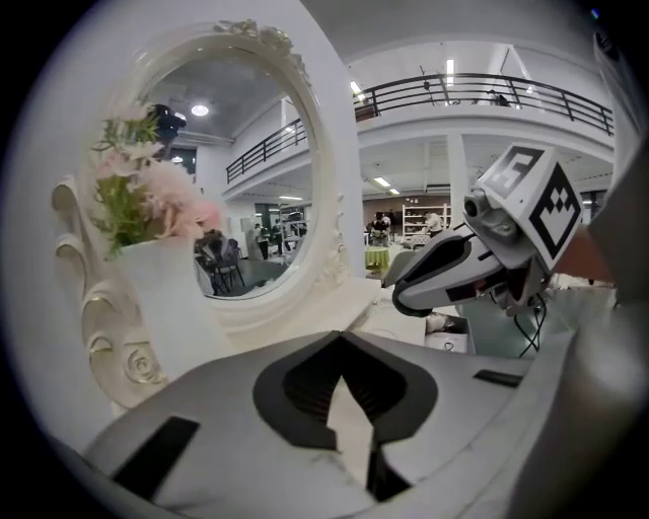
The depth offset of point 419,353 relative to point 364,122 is -204 centimeters.
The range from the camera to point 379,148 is 238 centimeters.
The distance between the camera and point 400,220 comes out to 458 centimeters.
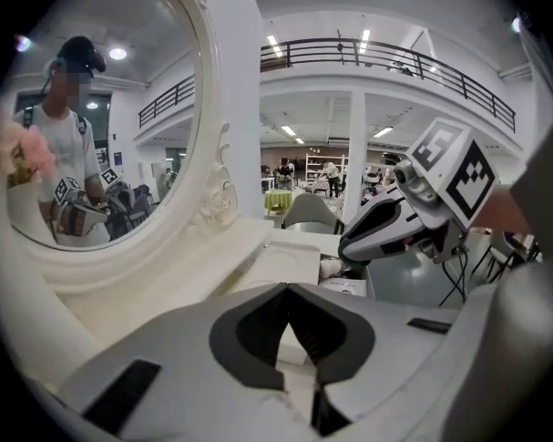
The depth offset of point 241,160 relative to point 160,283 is 26 centimeters.
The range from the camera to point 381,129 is 280 centimeters.
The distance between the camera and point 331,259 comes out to 32 centimeters.
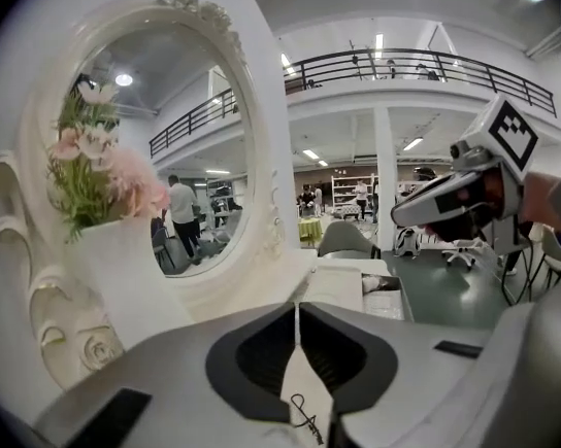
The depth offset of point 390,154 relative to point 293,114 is -46 centimeters.
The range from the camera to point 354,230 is 126 centimeters.
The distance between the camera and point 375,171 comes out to 388 centimeters.
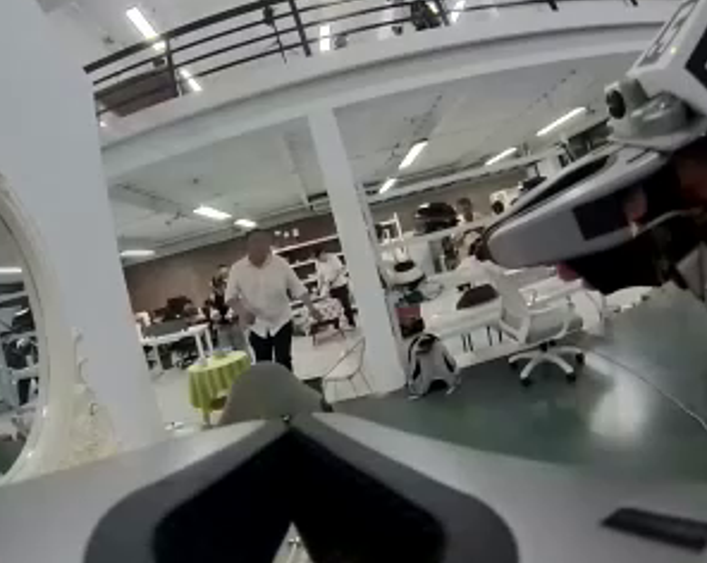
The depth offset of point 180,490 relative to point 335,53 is -255 centimeters.
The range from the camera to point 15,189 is 51 centimeters.
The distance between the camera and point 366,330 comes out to 288 centimeters.
